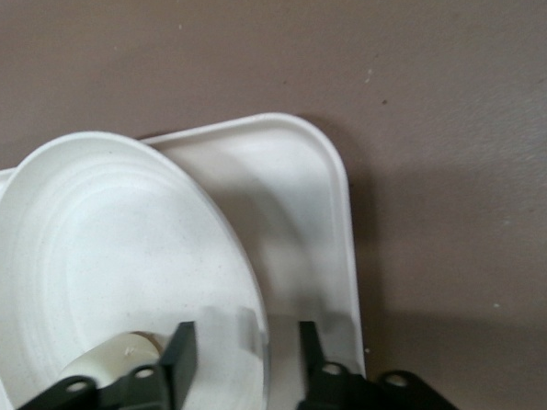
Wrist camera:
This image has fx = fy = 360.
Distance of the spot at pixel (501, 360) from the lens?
Roughly 0.14 m.
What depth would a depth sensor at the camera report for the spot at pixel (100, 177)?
Roughly 0.20 m.
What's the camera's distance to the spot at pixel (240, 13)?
Roughly 0.17 m.
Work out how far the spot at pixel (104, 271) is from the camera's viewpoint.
Roughly 0.21 m.
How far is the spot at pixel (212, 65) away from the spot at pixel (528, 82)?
Roughly 0.13 m.
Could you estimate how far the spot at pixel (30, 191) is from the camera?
Roughly 0.20 m.
